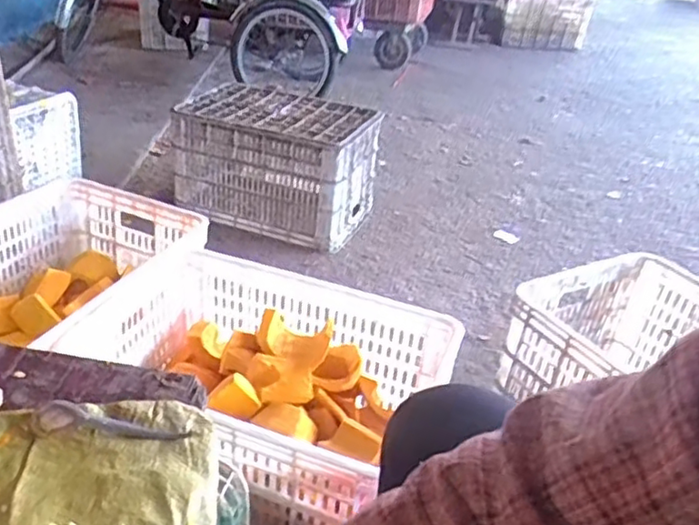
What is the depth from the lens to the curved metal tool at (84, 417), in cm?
67.4
